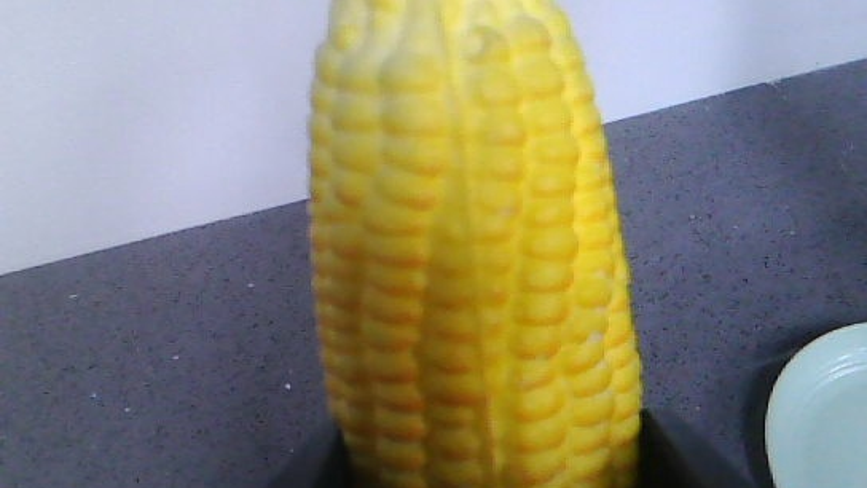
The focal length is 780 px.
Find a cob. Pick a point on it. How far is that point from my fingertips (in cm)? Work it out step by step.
Where the fingertips would meet: pixel (496, 466), depth ≈ 12.0 cm
Cob: pixel (472, 305), depth ≈ 9.1 cm
Ahead = object depth - fingertip depth = 9.1 - 12.0 = -2.9 cm
Right of the fingertips ≈ -0.3 cm
Down from the fingertips ≈ -2.6 cm
Straight-line distance = sqrt(ahead^2 + right^2 + down^2) = sqrt((-2.9)^2 + (-0.3)^2 + (-2.6)^2) = 3.9 cm
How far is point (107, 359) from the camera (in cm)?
47.9
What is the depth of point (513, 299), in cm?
9.2
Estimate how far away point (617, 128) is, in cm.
61.2
